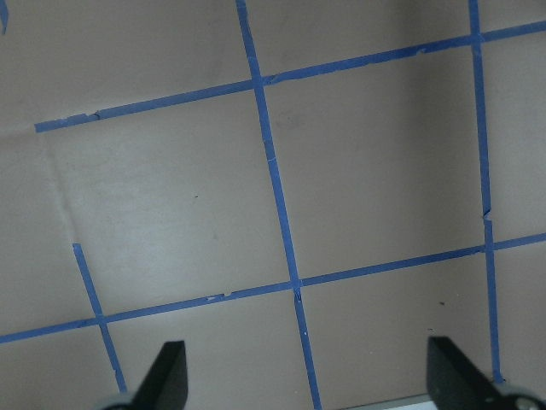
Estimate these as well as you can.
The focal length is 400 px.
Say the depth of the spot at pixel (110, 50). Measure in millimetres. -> It's roughly 419 millimetres from the lens.
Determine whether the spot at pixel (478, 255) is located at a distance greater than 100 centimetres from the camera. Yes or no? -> no
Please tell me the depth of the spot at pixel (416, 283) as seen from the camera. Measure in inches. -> I'd say 19.3 inches.
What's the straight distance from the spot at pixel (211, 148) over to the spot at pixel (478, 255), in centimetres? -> Approximately 34.5 centimetres.
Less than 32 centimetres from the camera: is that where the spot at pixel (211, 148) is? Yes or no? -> no
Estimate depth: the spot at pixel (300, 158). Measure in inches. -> 17.7 inches or so.
